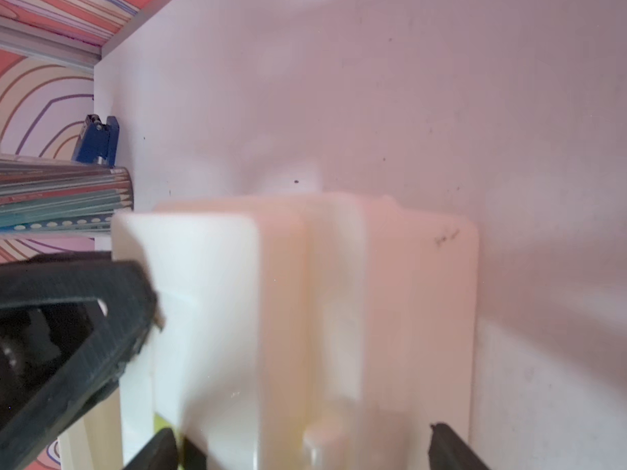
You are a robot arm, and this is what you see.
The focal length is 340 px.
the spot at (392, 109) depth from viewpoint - 15.8 cm
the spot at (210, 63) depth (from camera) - 29.0 cm
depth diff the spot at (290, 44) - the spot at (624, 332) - 11.4 cm
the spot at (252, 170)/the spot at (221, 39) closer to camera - the spot at (252, 170)
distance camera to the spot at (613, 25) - 10.4 cm
